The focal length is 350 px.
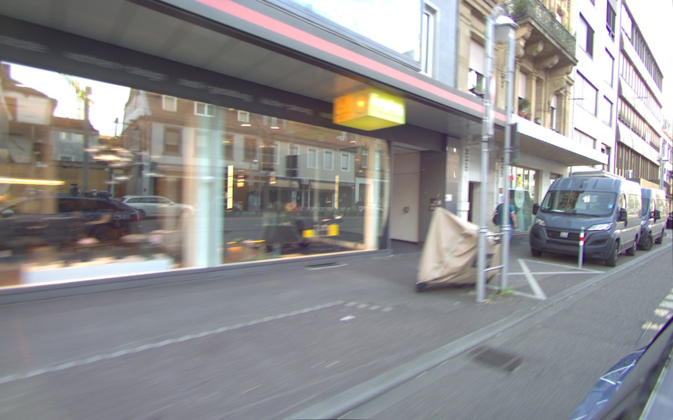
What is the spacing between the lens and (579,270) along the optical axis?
8.12m

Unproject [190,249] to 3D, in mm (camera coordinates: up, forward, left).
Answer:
(-772, 6352, 2586)

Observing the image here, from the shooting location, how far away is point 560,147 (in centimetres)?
1362

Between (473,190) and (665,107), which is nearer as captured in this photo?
(473,190)

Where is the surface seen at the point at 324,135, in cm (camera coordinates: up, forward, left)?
(181, 931, 19)

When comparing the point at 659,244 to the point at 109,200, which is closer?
the point at 659,244

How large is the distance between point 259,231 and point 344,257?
9.39 feet

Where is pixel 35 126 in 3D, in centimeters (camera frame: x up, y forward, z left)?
(197, 894, 762)

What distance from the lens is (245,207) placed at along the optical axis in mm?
11998

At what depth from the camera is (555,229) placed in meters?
9.71

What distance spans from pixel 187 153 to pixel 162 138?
184 inches

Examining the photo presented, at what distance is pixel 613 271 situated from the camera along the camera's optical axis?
27.1ft

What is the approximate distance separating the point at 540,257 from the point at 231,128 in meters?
9.24

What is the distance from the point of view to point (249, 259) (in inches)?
277

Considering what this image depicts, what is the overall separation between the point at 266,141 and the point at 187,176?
13.8ft

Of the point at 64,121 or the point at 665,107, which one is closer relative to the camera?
the point at 64,121

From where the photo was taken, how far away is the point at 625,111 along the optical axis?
1094 inches

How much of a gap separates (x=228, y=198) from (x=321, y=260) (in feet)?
18.1

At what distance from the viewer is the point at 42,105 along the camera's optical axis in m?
6.73

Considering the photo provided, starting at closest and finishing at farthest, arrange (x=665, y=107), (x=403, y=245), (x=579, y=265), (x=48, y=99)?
(x=48, y=99) < (x=579, y=265) < (x=403, y=245) < (x=665, y=107)

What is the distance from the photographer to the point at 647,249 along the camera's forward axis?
1293 centimetres

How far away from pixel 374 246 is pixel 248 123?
4.40 metres

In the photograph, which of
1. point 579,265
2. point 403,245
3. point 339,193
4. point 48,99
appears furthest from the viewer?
point 339,193
